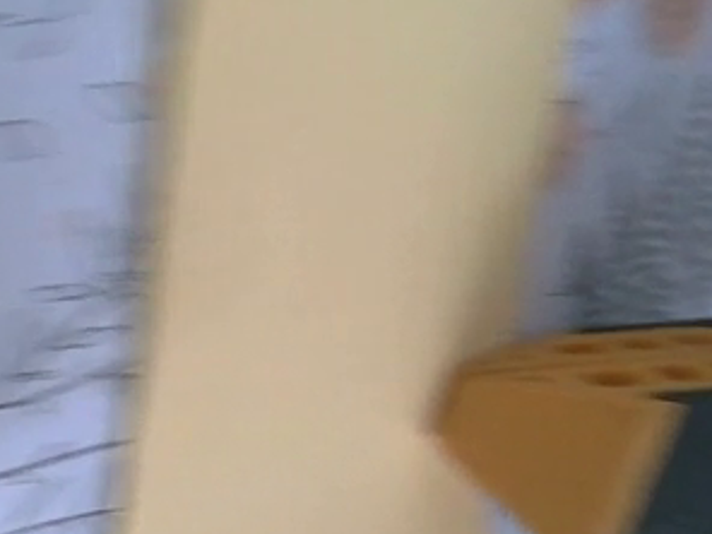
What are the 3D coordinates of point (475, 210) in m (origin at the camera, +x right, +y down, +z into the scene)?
(0.021, -0.010, 0.181)

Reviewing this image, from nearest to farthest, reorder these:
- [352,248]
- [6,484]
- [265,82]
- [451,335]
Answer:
1. [6,484]
2. [265,82]
3. [352,248]
4. [451,335]

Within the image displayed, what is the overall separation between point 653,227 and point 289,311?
0.423 ft

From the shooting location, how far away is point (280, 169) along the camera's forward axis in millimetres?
138

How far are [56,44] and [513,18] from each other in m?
0.095

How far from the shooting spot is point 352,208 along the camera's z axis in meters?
0.153

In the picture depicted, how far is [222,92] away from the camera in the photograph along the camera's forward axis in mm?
127

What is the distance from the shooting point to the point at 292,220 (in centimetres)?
14.3

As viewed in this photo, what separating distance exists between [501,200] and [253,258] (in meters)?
0.065

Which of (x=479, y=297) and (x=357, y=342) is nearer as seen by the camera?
(x=357, y=342)

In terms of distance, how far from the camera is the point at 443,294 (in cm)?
18.0

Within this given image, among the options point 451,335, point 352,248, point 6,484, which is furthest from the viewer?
point 451,335

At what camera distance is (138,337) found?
0.407 ft

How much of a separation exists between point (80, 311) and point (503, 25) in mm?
96

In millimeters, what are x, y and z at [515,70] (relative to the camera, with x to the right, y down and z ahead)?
(28, -35, 181)

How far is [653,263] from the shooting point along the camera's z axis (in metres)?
0.251

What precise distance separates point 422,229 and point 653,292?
0.354 ft

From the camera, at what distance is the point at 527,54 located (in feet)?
0.598

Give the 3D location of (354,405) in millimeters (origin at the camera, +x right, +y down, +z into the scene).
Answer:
(0, 24, 166)

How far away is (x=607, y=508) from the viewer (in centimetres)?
16.4

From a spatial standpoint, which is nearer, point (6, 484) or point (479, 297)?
point (6, 484)

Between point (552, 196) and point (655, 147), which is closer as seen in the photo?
point (552, 196)

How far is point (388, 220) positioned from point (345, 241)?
11mm
